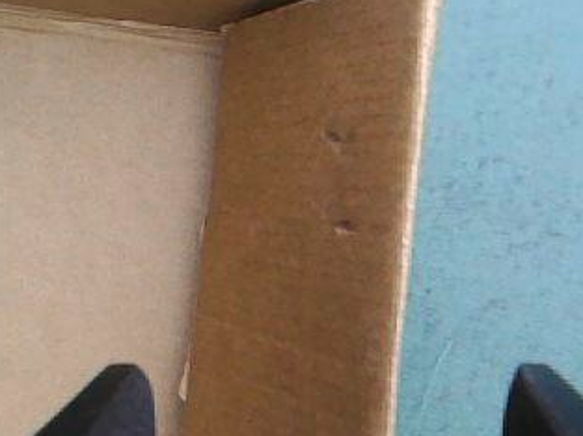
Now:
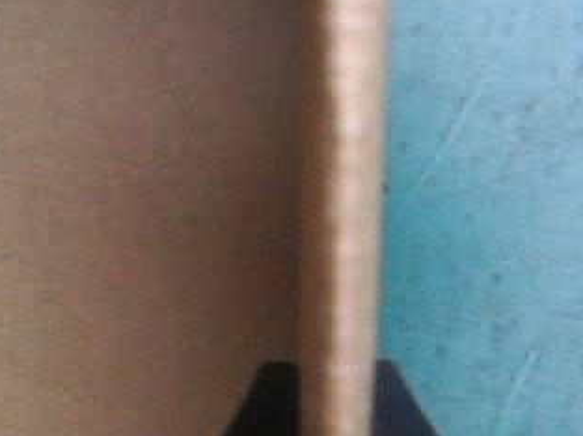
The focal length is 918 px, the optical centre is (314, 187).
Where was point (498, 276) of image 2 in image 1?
[428, 290]
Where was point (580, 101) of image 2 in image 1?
[480, 184]
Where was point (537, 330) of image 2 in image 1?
[452, 328]
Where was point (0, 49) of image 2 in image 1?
[146, 120]
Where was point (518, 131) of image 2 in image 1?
[443, 199]
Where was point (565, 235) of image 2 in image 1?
[471, 266]
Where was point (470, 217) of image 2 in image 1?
[413, 251]
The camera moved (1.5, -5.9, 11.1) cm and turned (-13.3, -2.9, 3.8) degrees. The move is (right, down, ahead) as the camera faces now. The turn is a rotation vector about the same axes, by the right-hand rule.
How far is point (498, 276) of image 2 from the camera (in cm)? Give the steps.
Same point in image 1: (428, 290)
Lens distortion: small
Without the rotation = (428, 290) rotated by (13.3, 2.9, -3.8) degrees = (475, 67)
Parallax in y = 67 - 276 = -209 px
Pixels from centre = 67 - 187 = -120 px
Depth = (focal length · move down - pixels from centre · move ahead) / parallax = (918 · (-5.9) - (-120) · 11.1) / (-209) = (-5416.2 - (-1332)) / (-209) = -4084.2 / (-209) = 19.5 cm
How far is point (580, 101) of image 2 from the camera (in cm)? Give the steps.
Same point in image 1: (480, 184)
Lens distortion: small
Without the rotation = (480, 184) rotated by (13.3, 2.9, -3.8) degrees = (527, -48)
Parallax in y = -48 - 101 = -149 px
Pixels from centre = -48 - 187 = -235 px
Depth = (focal length · move down - pixels from centre · move ahead) / parallax = (918 · (-5.9) - (-235) · 11.1) / (-149) = (-5416.2 - (-2608.5)) / (-149) = -2807.7 / (-149) = 18.8 cm
